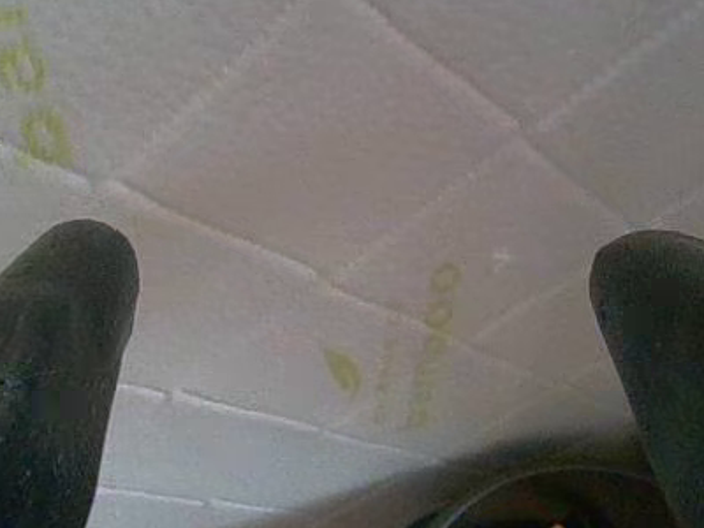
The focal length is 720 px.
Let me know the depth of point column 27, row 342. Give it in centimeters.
6.8 centimeters.

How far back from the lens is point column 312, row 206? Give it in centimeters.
Its depth is about 26.5 centimeters.

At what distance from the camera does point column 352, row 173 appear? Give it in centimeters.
Approximately 25.6 centimeters.

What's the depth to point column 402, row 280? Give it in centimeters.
It's 31.9 centimeters away.

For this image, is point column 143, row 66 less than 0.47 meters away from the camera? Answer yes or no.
Yes.

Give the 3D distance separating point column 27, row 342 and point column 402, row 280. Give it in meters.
That's roughly 0.256 meters.

